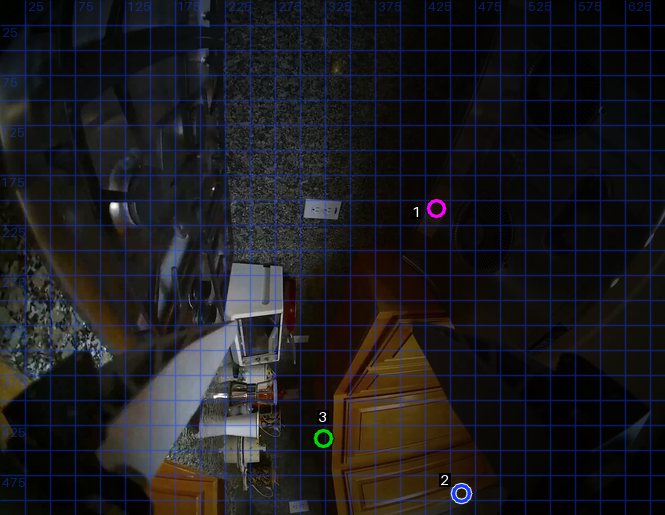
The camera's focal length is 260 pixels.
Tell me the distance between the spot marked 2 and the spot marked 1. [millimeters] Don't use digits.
One thousand six hundred thirty-one millimetres.
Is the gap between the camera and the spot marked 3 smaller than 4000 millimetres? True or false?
True.
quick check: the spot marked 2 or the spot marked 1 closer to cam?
The spot marked 1.
